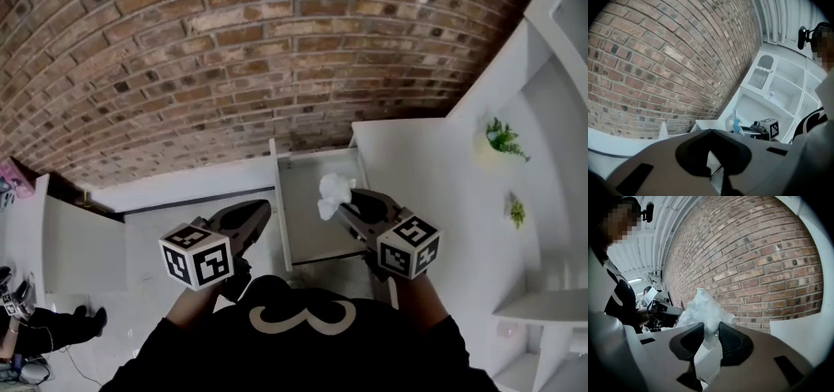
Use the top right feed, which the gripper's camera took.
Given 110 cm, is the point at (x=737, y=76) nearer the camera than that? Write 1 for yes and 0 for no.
1
